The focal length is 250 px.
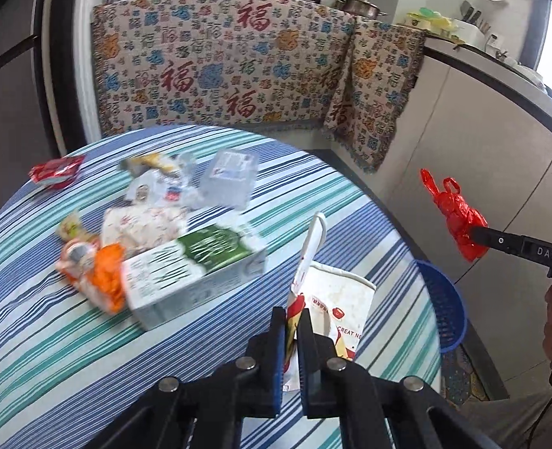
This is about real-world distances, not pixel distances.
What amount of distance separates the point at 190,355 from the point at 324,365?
0.430 ft

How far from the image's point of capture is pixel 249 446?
11.8cm

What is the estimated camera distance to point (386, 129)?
81.3cm

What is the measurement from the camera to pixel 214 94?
79.7cm

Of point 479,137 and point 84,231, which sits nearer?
point 84,231

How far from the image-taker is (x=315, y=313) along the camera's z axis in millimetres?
139

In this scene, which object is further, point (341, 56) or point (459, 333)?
point (341, 56)

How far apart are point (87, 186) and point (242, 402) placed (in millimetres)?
369

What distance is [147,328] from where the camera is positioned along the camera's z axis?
16.6 cm

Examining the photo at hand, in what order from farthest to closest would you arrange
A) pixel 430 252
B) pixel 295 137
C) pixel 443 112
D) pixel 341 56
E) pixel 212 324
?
pixel 295 137
pixel 341 56
pixel 430 252
pixel 443 112
pixel 212 324

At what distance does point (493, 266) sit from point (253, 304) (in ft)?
2.38

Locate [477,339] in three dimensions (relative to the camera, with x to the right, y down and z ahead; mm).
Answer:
(676, 369, 558)

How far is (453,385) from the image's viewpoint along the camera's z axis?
1.712 ft

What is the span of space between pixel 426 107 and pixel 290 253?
2.491ft

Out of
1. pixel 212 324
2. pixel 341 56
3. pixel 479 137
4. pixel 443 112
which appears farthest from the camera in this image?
pixel 341 56

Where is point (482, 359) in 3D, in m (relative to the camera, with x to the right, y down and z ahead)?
(0.703, 0.443, 0.528)

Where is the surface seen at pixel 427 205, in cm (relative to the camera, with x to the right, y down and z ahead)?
(51.8, -7.7, 74.3)

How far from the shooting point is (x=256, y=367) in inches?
2.91

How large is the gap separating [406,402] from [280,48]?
983 millimetres

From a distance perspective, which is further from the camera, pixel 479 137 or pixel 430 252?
pixel 430 252

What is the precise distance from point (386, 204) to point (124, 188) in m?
0.92

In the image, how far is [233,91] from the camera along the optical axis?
0.82m

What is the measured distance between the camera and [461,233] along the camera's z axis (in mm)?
207
